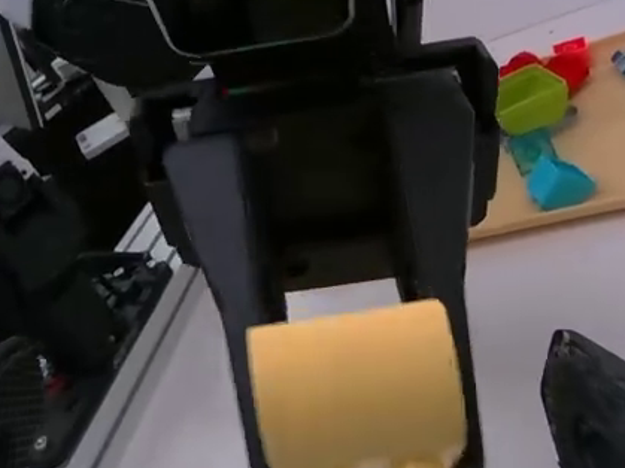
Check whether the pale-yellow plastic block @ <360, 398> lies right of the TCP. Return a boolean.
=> True
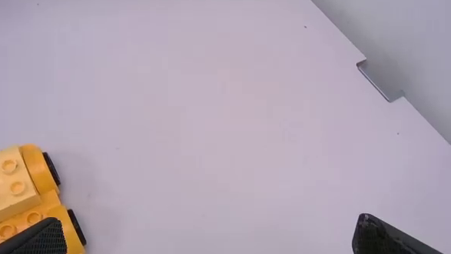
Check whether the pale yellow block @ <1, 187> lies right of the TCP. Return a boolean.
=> False
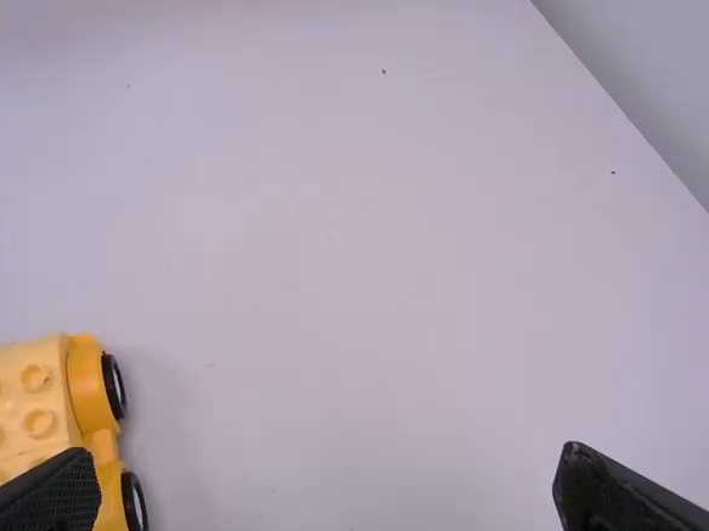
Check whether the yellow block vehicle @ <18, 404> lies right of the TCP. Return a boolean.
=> False
